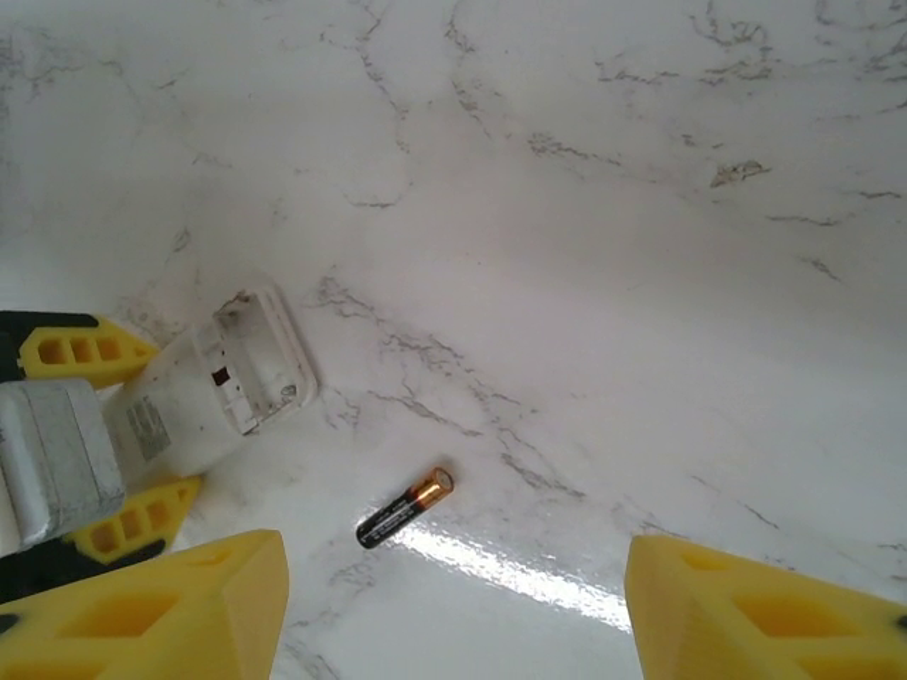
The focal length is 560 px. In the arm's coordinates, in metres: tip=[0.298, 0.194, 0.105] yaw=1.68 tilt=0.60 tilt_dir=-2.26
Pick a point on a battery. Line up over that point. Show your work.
Battery: pixel (427, 492)
Going straight down, the gripper lands at: (584, 454)
Error right in the image ~ -0.053 m
Error up in the image ~ -0.017 m
Image right, in the arm's axes = (cos(yaw), sin(yaw)) = (cos(1.68), sin(1.68)) = (-0.109, 0.994)
Image up, in the arm's axes = (-sin(yaw), cos(yaw)) = (-0.994, -0.109)
Move = error right * image right + error up * image up = -0.053 * (-0.109, 0.994) + (-0.017) * (-0.994, -0.109) = (0.023, -0.051) m
New position = tip + move = (0.298, 0.194) + (0.023, -0.051) = (0.321, 0.143) m
Distance to move = sqrt(0.023**2 + (-0.051)**2) = 0.056 m
Lined up to begin with (within 0.02 m)? 0.056 >= 0.02, so no
